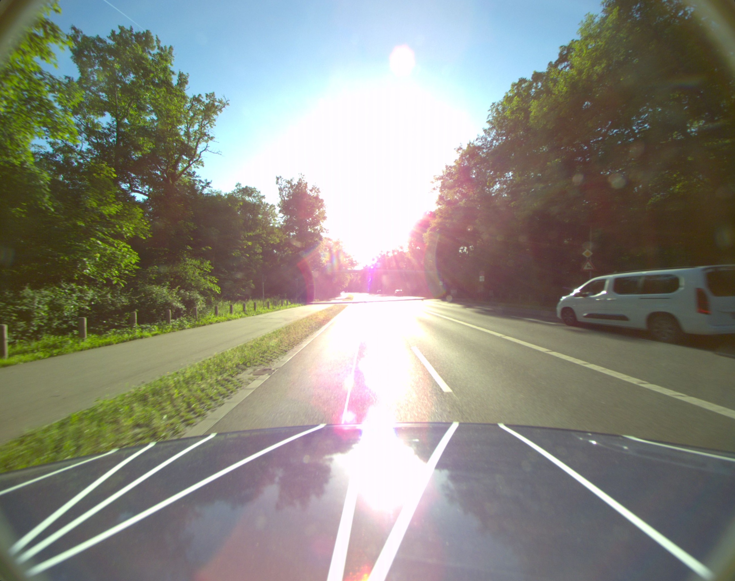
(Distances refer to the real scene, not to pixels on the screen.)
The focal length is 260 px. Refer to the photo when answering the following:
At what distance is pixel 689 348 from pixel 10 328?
55.3ft

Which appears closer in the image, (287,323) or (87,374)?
(87,374)

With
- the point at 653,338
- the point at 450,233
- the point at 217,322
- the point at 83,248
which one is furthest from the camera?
the point at 450,233

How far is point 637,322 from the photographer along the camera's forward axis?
22.5ft

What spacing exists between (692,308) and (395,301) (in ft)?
104

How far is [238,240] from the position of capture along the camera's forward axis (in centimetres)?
2206

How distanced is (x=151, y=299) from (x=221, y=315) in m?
4.32

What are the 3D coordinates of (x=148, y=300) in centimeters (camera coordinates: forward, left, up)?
(1077, 919, -29)

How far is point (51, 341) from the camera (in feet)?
24.0

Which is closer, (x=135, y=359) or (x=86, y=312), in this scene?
(x=135, y=359)

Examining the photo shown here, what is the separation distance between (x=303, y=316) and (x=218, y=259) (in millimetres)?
14338

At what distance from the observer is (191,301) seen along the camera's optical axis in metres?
13.0

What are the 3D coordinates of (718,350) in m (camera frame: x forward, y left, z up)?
(5.98, -8.09, -1.33)

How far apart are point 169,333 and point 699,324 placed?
52.2 ft

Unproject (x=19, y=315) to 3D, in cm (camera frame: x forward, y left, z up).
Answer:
(675, 914, -56)

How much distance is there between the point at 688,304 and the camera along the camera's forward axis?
18.9 ft

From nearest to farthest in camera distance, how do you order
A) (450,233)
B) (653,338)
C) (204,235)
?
(653,338)
(204,235)
(450,233)

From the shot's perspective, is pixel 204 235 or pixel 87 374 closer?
pixel 87 374

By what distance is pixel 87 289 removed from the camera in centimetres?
979

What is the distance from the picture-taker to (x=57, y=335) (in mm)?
7829

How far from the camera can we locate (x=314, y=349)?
25.2ft

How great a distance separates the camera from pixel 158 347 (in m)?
8.21

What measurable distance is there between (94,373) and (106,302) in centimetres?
574
